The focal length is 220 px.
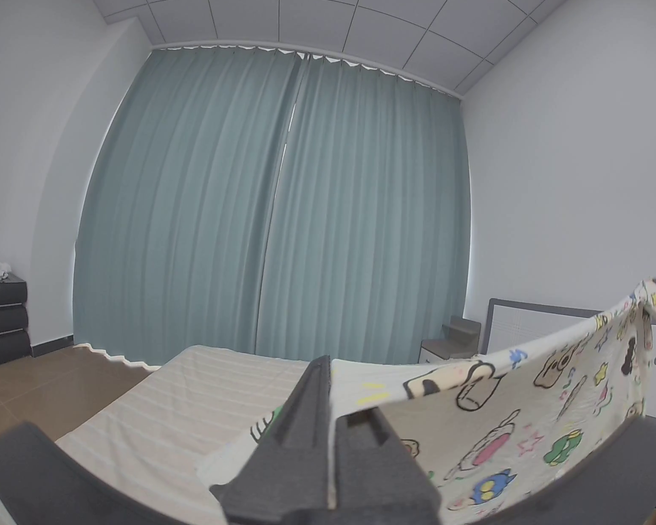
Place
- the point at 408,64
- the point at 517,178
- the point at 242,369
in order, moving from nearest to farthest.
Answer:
the point at 242,369 → the point at 517,178 → the point at 408,64

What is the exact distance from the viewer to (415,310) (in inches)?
64.62

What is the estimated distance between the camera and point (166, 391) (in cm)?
66.5

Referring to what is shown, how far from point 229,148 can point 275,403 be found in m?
1.630

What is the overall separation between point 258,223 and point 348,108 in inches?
47.95

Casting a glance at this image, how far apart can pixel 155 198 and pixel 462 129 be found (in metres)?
2.849

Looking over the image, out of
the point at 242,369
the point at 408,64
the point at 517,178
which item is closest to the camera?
the point at 242,369

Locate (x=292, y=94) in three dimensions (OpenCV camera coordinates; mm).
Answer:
(-298, -1382, 1505)

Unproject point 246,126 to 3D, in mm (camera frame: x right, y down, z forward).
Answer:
(-630, -1033, 1445)

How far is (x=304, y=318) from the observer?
4.888 ft

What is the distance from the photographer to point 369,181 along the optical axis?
1.593 m

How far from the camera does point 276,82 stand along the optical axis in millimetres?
1487

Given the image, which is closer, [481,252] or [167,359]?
[167,359]

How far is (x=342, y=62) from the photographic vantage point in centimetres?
159.4

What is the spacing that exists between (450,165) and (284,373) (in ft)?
6.849

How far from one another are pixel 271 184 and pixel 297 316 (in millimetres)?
938

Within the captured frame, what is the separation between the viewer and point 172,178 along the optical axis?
4.466 feet

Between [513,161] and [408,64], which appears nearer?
[513,161]

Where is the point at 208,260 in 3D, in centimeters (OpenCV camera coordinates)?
(-82.0, -0.4, 140.0)

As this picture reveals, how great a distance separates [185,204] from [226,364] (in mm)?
1123

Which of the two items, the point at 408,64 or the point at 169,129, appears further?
the point at 408,64

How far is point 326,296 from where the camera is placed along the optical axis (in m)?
1.518

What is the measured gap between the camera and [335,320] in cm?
152.5
